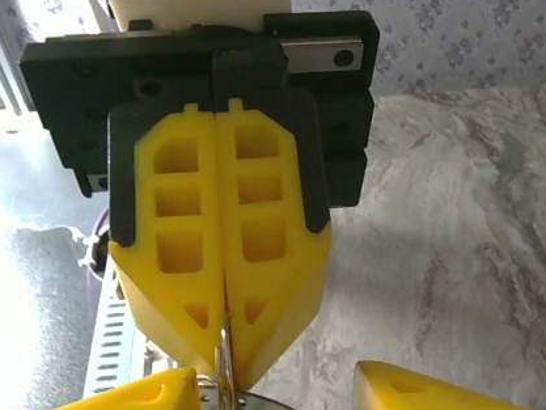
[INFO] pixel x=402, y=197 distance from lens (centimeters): 60
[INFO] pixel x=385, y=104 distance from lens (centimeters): 74
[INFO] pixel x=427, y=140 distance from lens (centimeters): 68
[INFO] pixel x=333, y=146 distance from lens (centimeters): 17
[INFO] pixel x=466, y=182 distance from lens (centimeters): 61
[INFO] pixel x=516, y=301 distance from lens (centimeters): 49
